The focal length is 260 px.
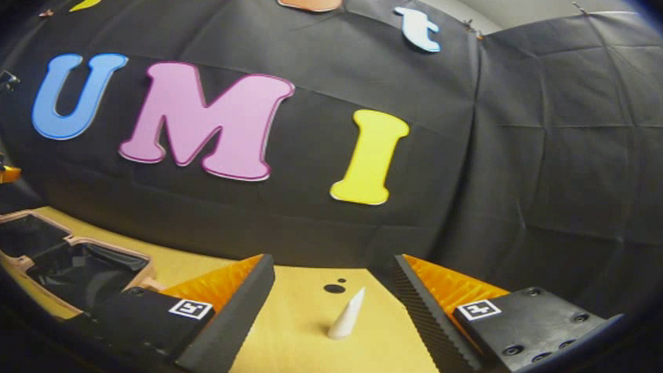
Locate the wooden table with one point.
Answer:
(302, 364)

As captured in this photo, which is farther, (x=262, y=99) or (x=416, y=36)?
(x=416, y=36)

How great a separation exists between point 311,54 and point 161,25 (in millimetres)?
441

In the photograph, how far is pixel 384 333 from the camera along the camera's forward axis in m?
0.434

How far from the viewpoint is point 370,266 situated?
2.471 ft

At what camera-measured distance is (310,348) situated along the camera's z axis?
35.6cm

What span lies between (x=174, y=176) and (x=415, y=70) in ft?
2.487

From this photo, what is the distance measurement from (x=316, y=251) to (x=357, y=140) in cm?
36.2

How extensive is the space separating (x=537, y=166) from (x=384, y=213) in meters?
0.577

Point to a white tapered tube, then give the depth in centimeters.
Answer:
(347,315), 35.7 centimeters

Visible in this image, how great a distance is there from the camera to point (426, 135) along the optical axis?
2.321 ft

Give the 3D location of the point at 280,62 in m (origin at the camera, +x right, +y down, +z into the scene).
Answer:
(-0.127, -0.343, 0.529)

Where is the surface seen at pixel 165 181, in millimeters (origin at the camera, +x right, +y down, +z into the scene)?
(-385, -6, 482)

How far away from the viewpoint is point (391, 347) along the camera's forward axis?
0.384m

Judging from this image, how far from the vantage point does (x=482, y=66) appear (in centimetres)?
78.1

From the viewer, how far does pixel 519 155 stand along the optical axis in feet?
2.253

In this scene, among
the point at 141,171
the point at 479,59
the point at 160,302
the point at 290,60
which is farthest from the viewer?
the point at 479,59

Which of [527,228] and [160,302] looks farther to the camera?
[527,228]

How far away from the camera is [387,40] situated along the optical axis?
0.622 meters
